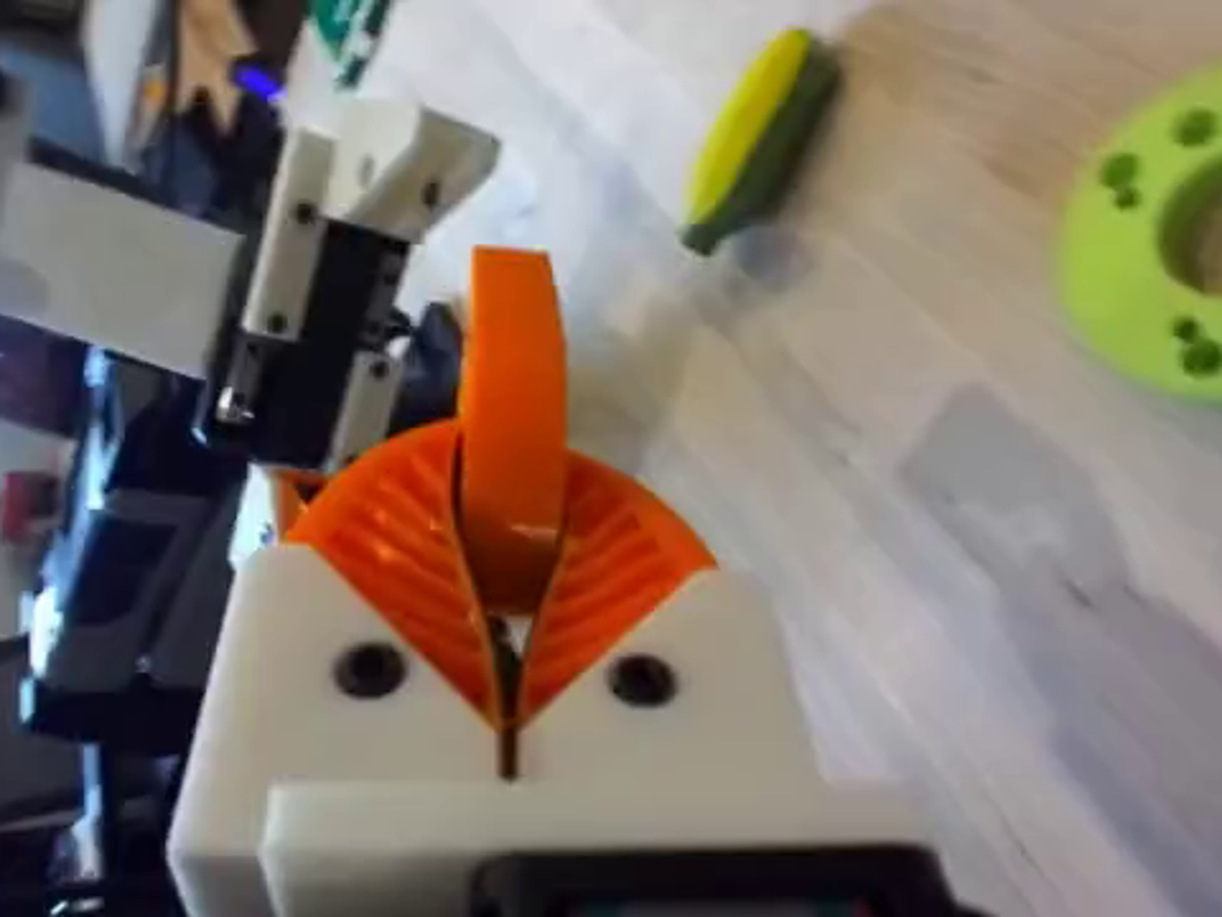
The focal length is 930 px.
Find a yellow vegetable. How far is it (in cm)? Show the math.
Location: (757, 133)
Endpoints: (710, 124), (801, 162)
Size in pixels = sqrt((801 - 710)^2 + (162 - 124)^2) = 99 px
Physical size: about 4.0 cm
Depth = focal length * physical size / size in pixels = 930 * 4.0 / 99 = 37.6 cm
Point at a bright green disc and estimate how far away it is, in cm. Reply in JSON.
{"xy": [1177, 258], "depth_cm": 24.9}
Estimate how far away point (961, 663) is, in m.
0.295
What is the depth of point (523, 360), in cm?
17.7
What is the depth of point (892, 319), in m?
0.331
